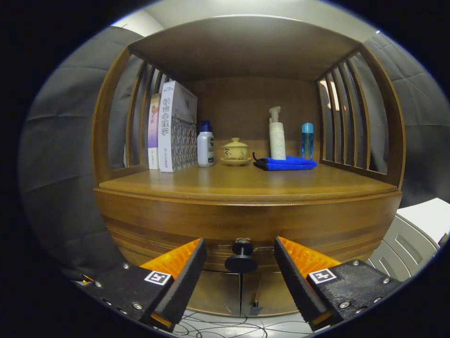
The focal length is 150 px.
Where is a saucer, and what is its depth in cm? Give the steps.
Pixel: (231, 162)
Edge pixels: (222, 162), (249, 161)
Size in pixels = sqrt((249 - 222)^2 + (162 - 161)^2) = 27 px
Physical size ≈ 6.9 cm
Depth = focal length * physical size / size in pixels = 150 * 6.9 / 27 = 38.3 cm
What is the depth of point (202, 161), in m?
0.379
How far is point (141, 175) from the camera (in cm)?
28.3
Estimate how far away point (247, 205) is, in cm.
16.8
